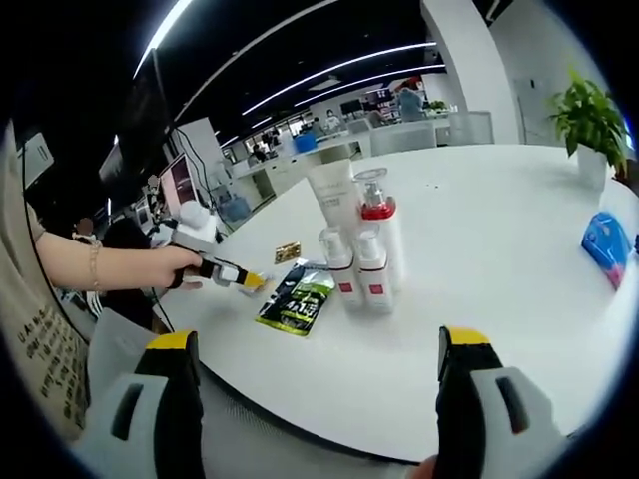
Could you estimate how far the spot at pixel <367, 233> is from the camera (metres)? Answer: 0.21
Which one's further back, the spot at pixel <208, 345> or the spot at pixel <255, 209>? Answer: spot at pixel <255, 209>
the depth at the spot at pixel <338, 107> (metres)? Answer: 4.81
